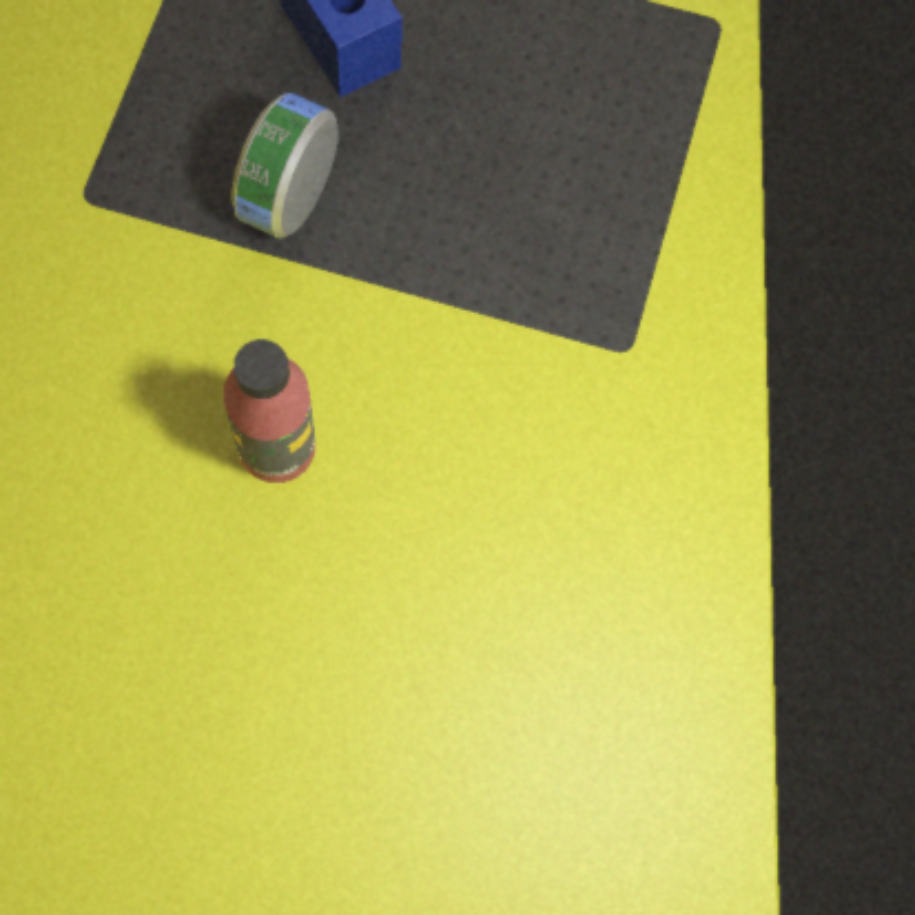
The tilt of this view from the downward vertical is 20°.
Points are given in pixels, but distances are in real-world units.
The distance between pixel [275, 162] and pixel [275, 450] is 17.8 cm.
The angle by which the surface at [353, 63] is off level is 90°.
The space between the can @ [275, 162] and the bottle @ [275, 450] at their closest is 10.4 cm.
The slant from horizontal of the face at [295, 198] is 89°.
